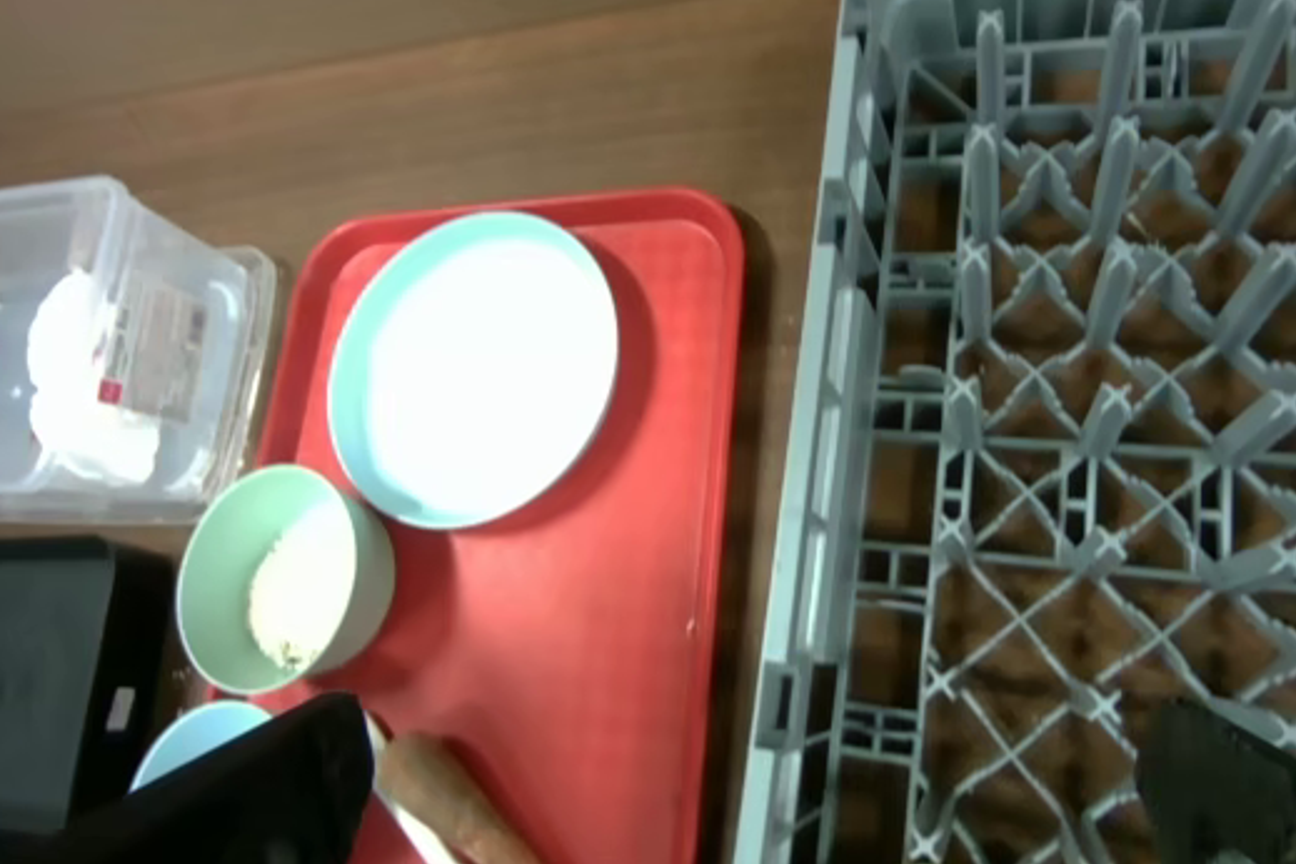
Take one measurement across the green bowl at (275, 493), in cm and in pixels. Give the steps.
Actual span ≈ 12.3 cm
Edge pixels: (175, 611), (387, 537)
Span in pixels = √((387 − 175)² + (611 − 537)²) = 225 px
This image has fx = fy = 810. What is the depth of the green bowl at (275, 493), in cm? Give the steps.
Depth = focal length × actual span ÷ span in pixels = 810 × 12.3 ÷ 225 = 44.3 cm
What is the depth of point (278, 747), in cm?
7.7
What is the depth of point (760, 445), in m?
0.408
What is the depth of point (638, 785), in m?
0.382
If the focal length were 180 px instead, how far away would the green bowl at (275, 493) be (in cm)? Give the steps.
Depth = focal length × actual span ÷ span in pixels = 180 × 12.3 ÷ 225 = 9.8 cm
